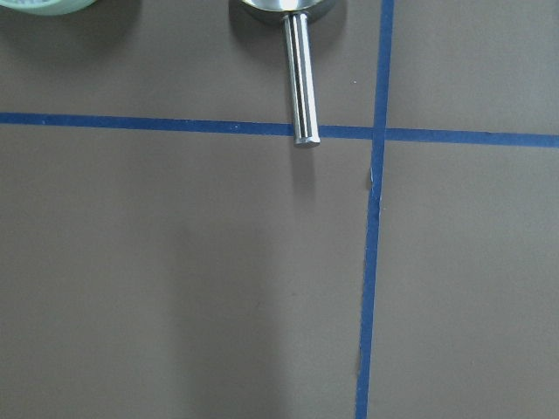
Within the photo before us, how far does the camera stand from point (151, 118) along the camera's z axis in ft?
1.128

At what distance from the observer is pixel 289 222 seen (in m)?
0.340

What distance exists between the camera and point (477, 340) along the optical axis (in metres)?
0.334

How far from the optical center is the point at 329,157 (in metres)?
0.336

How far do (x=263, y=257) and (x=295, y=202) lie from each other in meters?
0.054

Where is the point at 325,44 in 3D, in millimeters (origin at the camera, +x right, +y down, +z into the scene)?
(37, -135, 332)

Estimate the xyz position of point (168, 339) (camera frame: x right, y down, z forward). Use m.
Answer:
(-0.098, 0.114, 0.351)

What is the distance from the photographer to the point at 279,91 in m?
0.336

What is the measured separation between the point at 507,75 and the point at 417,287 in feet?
0.612

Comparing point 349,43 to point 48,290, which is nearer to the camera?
point 349,43

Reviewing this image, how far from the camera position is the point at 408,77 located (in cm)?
32.9

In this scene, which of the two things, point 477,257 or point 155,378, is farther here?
point 155,378

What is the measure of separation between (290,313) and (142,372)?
14.0cm

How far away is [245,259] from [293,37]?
0.179 metres

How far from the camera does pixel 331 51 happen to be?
0.332 m

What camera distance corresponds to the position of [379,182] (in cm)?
33.4

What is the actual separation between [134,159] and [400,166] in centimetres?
22.5

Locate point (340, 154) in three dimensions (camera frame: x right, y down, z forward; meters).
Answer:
(0.049, -0.044, 0.335)

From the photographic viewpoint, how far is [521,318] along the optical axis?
0.331 m

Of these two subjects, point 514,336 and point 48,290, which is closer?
point 514,336

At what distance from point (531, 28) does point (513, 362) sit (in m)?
0.272
